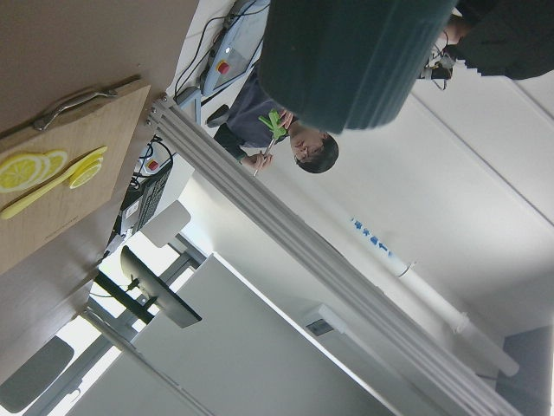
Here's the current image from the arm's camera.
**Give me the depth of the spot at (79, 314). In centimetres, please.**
157.8 centimetres

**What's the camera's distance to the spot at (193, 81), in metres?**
1.047 metres

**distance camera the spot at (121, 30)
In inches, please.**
18.1 inches

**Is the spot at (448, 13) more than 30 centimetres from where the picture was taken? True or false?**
false

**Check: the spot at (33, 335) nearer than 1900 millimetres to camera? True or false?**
true

